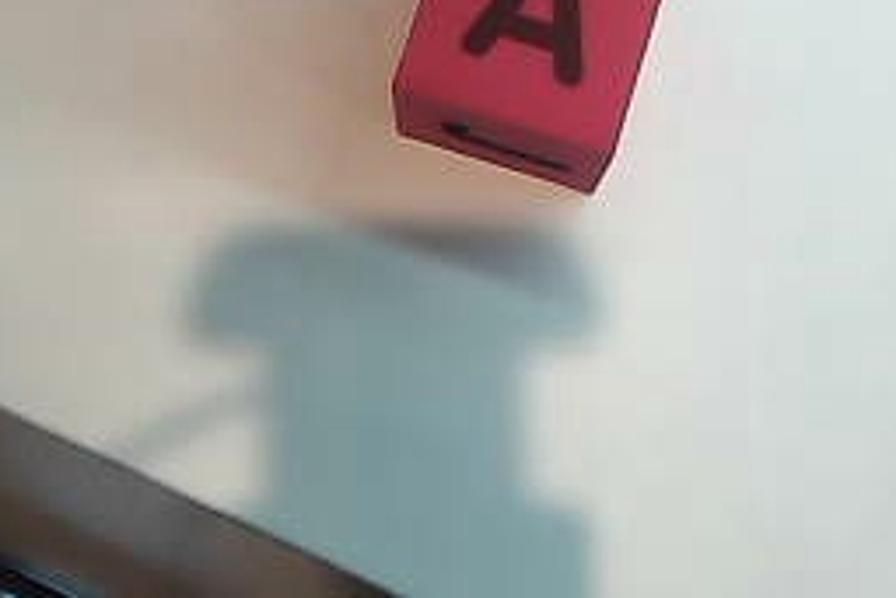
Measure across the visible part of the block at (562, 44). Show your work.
True span ~ 4.9 cm
Endpoints: (422, 1), (639, 68)
Apparent span = sqrt((639 - 422)**2 + (68 - 1)**2) = 227 px
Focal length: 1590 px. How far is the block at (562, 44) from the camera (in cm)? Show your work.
Depth = focal length * true span / apparent span = 1590 * 4.9 / 227 = 34.3 cm
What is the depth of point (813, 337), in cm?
38.2
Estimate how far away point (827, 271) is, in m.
0.39
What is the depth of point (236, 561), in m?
1.09
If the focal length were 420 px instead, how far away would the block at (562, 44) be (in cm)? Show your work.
Depth = focal length * true span / apparent span = 420 * 4.9 / 227 = 9.1 cm
